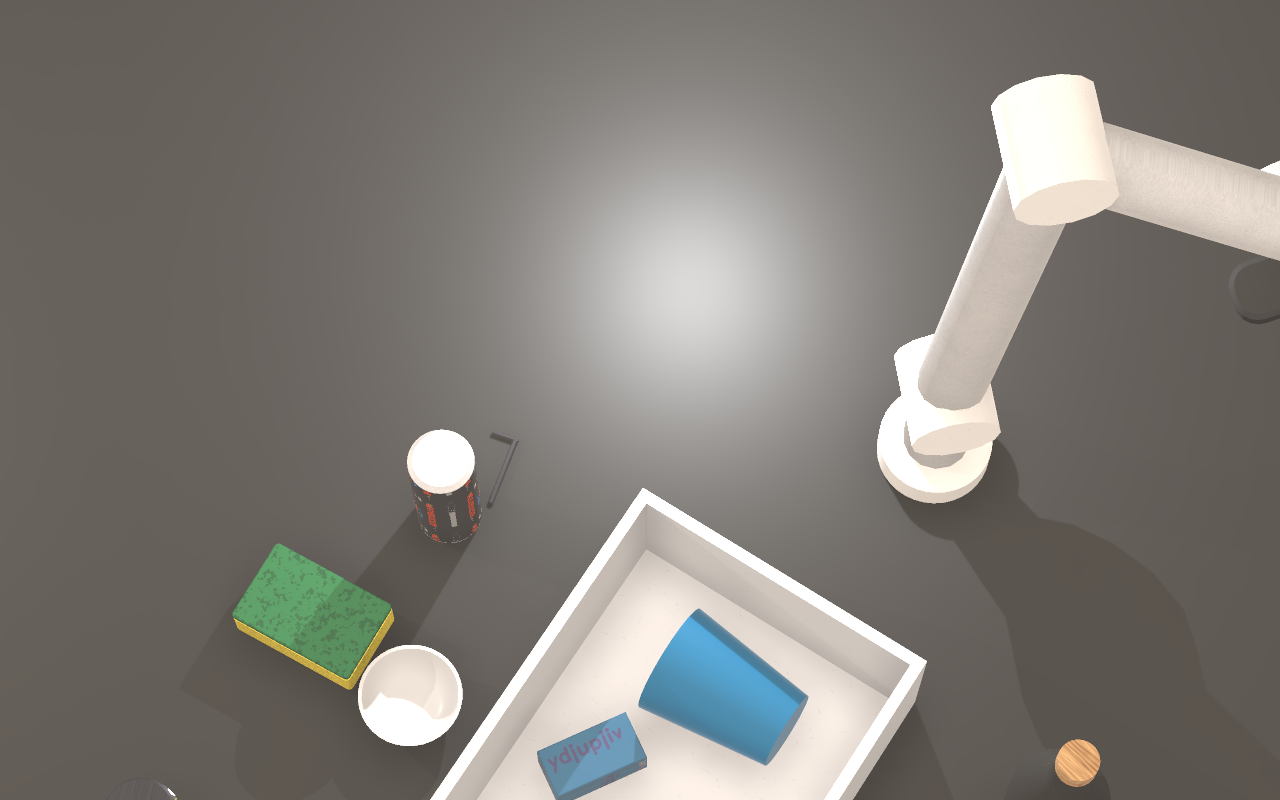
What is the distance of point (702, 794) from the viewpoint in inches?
101.99

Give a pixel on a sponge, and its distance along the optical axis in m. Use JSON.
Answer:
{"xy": [313, 616], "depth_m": 2.606}

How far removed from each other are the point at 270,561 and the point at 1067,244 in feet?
2.368

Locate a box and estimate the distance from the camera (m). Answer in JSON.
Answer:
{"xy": [592, 758], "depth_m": 2.566}

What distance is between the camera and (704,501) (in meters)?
2.679

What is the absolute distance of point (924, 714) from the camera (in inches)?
103.00

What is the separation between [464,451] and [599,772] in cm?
27.4

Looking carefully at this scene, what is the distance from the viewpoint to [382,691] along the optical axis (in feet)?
8.583

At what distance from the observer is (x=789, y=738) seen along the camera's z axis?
8.551 feet

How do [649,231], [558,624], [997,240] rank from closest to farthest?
[997,240]
[558,624]
[649,231]

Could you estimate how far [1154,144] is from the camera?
215.4 centimetres

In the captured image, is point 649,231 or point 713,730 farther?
point 649,231

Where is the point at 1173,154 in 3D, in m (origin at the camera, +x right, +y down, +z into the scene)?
(0.352, -0.162, 2.155)

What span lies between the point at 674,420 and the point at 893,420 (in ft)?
0.599

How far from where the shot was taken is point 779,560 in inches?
104.78

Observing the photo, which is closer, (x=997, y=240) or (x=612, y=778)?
(x=997, y=240)

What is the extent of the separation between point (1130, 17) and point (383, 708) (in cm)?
88.5

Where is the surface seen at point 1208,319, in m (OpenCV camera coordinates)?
(0.477, -0.068, 2.735)

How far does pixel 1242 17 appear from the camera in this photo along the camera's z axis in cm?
283.4
